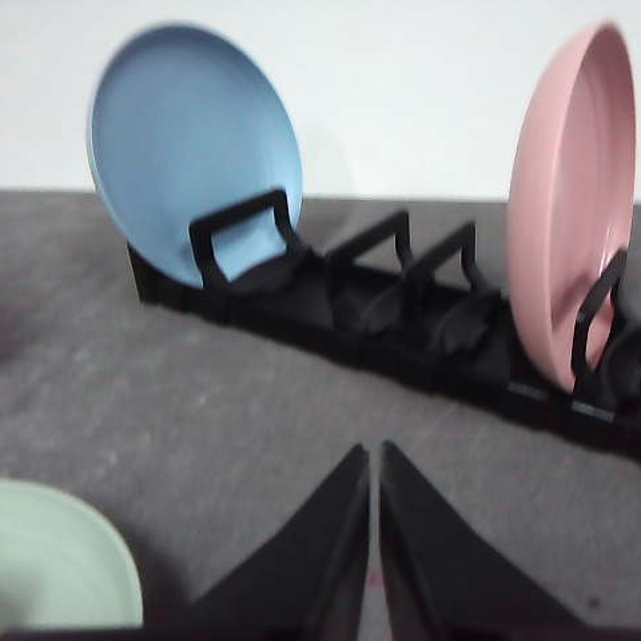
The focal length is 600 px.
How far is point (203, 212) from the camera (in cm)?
48.4
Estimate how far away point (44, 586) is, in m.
0.251
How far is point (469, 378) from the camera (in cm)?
35.7
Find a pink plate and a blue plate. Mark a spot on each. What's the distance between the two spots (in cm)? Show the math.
Pink plate: pixel (576, 215), depth ≈ 39.1 cm
Blue plate: pixel (194, 147), depth ≈ 48.0 cm
Offset in the image plane ≈ 28.1 cm
Depth offset = 48.0 - 39.1 = 8.9 cm
Total distance = sqrt(offset in the image plane^2 + depth offset^2) = sqrt(28.1^2 + 8.9^2) = 29.5 cm
